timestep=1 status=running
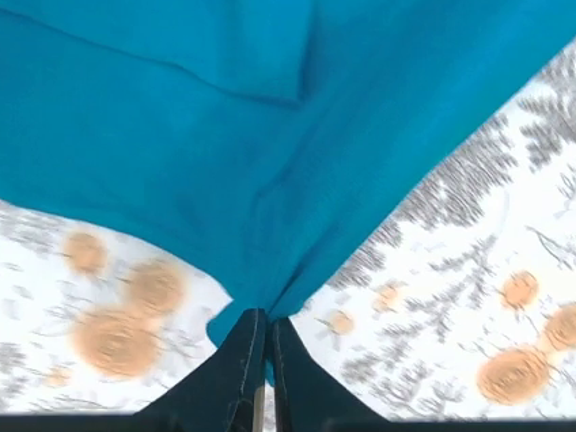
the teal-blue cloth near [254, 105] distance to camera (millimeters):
235
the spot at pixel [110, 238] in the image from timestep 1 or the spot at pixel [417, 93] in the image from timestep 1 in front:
spot at pixel [417, 93] in the image from timestep 1
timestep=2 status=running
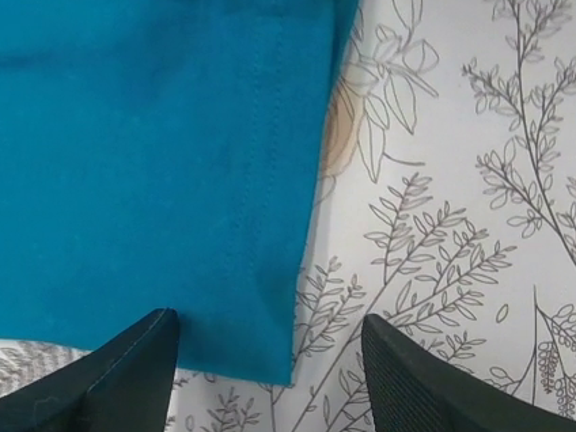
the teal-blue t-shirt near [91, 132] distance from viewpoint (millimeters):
160
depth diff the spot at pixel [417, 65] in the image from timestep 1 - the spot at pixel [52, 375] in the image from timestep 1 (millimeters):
-76
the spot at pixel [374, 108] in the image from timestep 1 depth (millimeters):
211
